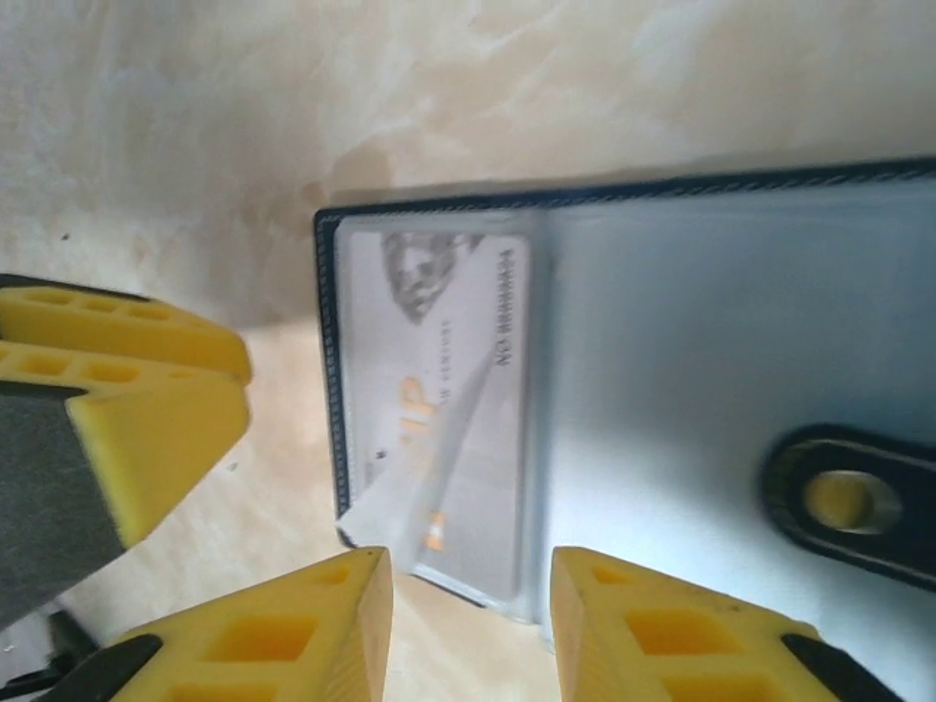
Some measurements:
(1) How much should the claw move across and up or down to aim at the greyish credit card? (Unit: centimeters)
Solution: left: 0.8, then up: 2.5
(2) If the end effector travels 3 cm straight along where it's pointed, does it stop short of the greyish credit card? Write 1 for yes and 0 for no.
Solution: 1
